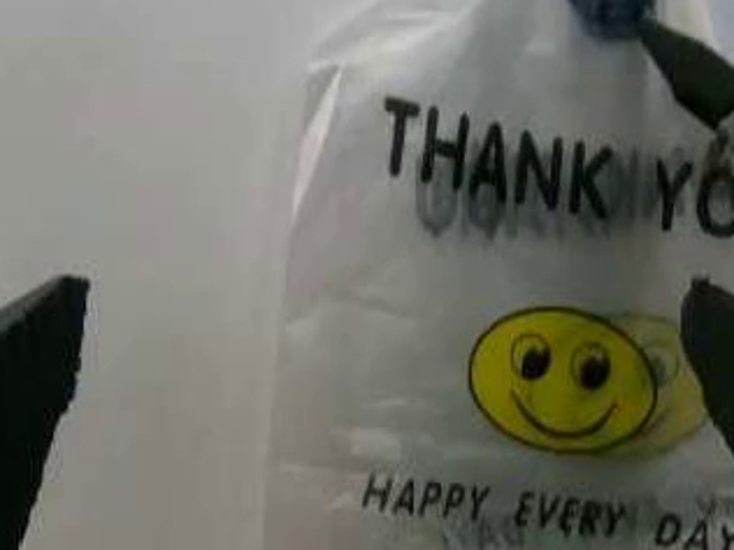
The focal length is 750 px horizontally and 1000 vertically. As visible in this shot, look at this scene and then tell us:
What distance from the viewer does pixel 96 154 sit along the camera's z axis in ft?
1.225

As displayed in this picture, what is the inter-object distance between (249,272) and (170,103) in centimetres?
7.8

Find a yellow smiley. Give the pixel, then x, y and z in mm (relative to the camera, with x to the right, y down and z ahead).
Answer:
[574,379], at (114, 44, 424)

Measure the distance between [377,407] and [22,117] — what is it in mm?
209

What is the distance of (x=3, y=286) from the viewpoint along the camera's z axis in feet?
1.198

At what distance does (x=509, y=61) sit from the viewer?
411 millimetres

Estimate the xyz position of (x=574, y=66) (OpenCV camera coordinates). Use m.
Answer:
(0.112, -0.085, 0.419)

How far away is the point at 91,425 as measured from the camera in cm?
38.5

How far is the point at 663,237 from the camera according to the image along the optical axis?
1.416 ft

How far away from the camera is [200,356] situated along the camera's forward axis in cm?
39.9

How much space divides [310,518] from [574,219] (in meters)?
0.190

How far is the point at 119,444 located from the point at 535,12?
281 millimetres

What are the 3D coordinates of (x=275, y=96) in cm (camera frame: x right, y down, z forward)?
(-4.9, -7.0, 39.8)

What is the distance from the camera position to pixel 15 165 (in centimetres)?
36.2

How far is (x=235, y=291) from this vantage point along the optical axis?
0.401 m
